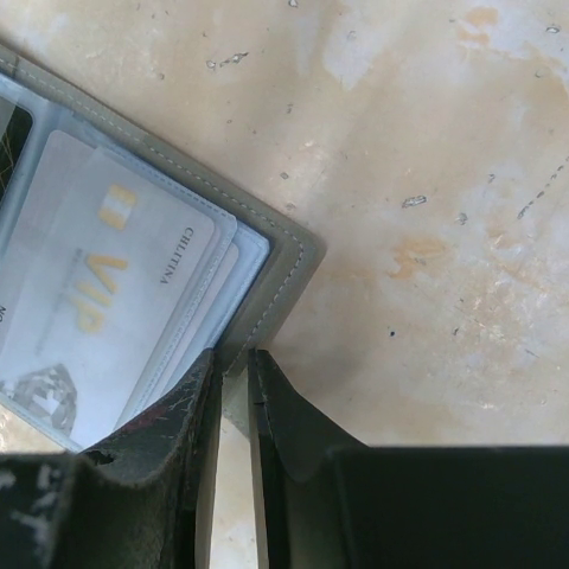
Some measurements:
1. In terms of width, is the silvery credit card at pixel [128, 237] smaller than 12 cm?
yes
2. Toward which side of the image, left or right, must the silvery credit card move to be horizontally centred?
right
